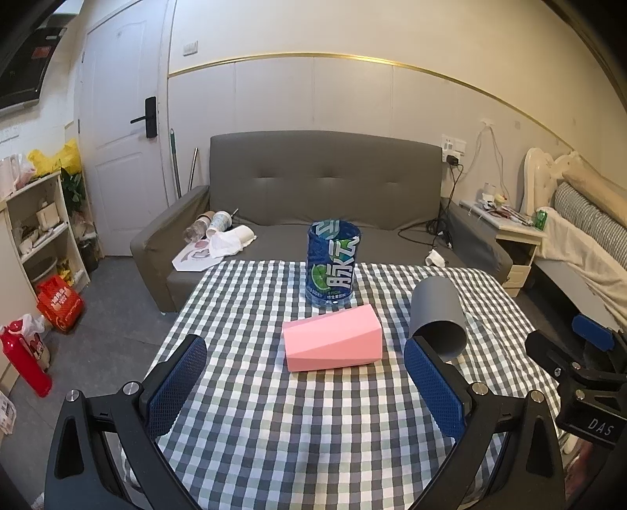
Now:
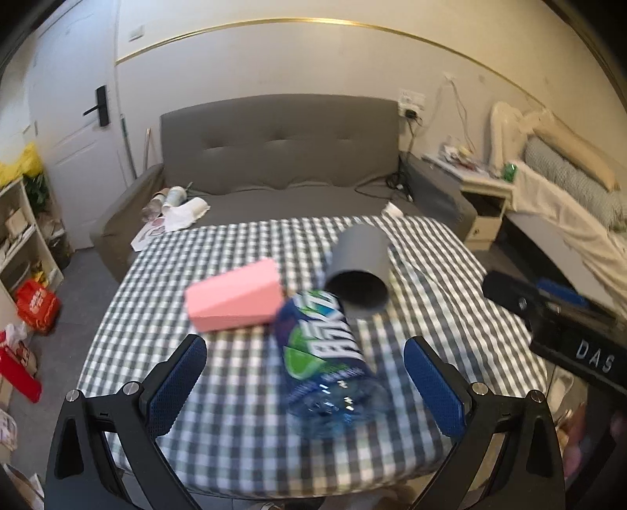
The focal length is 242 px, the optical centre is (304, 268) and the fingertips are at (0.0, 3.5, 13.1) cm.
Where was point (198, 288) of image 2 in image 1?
[295, 329]
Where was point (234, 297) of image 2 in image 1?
[337, 341]
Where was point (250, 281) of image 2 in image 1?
[353, 326]
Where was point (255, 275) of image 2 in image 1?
[357, 321]
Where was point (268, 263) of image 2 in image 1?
[368, 310]
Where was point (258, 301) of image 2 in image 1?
[359, 347]
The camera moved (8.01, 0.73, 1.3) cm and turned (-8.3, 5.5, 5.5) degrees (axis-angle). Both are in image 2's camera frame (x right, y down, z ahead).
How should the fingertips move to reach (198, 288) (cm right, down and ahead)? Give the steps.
Match in image 1: (295, 329)
Lens distortion: too large to triangulate
Estimated depth ≈ 22.2 cm
Right of the camera ≈ -10.5 cm
Down from the camera ≈ 2.0 cm
From the fingertips = (right, down, depth) - fingertips = (-10.5, 2.0, 22.2) - (0.0, 3.5, 13.1) = (-10.5, -1.5, 9.1) cm
Would closing now pinch that exact spot? no
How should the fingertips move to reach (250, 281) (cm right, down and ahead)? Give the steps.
Match in image 1: (353, 326)
Lens distortion: small
Without the rotation = (353, 326) rotated by (8.3, -5.5, -5.5) degrees = (332, 286)
Shift in x = 332 - 250 = 82 px
Pixels from centre = 332 - 304 = 28 px
Depth = (focal length · move right - pixels from centre · move ahead) / shift = (242 · 8.01 - 28 · 1.3) / 82 = (1938.42 - 36.4) / 82 = 1902.02 / 82 = 23.2 cm
Right of the camera = (x - centre x) · depth / focal length = (250 - 304) · 23.2 / 242 = -5.2 cm
Down from the camera = (y - centre y) · depth / focal length = (281 - 268) · 23.2 / 242 = 1.2 cm
From the fingertips = (right, down, depth) - fingertips = (-5.2, 1.2, 23.2) - (0.0, 3.5, 13.1) = (-5.2, -2.3, 10.1) cm
Would closing now pinch that exact spot? no
